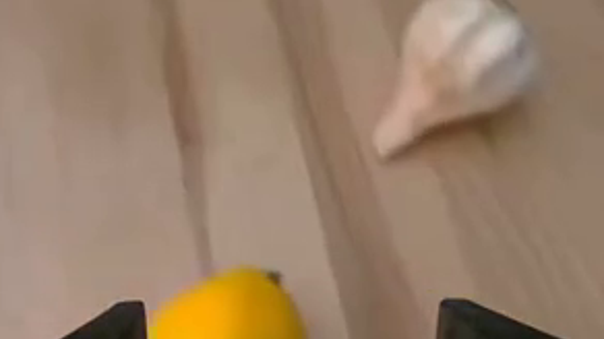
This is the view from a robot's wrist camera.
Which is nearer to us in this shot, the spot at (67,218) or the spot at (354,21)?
spot at (67,218)
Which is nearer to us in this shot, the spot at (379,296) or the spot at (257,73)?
spot at (379,296)
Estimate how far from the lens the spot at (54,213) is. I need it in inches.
9.7
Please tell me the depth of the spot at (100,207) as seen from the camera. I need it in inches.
9.7
